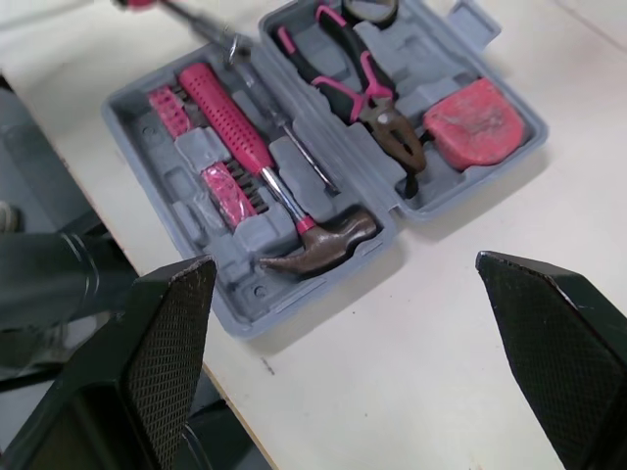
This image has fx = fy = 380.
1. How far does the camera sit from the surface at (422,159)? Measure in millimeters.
253 mm
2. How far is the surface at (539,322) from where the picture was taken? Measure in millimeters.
76 mm
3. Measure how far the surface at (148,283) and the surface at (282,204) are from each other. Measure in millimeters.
177 mm
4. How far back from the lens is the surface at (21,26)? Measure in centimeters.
31.3 cm
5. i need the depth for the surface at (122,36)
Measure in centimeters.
30.9 cm
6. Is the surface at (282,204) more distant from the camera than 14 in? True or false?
False
